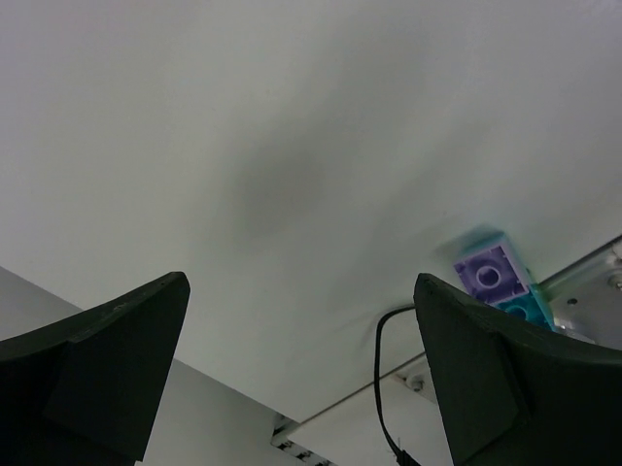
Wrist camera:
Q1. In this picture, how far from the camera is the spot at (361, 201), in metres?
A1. Around 0.253 m.

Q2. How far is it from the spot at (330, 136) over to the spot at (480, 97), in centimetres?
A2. Around 8.5 cm.

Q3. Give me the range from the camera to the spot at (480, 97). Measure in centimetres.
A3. Around 20.0 cm.

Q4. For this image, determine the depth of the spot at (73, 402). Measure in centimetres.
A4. Around 8.1 cm.

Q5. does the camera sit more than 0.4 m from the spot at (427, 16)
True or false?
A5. False.

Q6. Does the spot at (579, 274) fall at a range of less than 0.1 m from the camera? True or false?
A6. False.

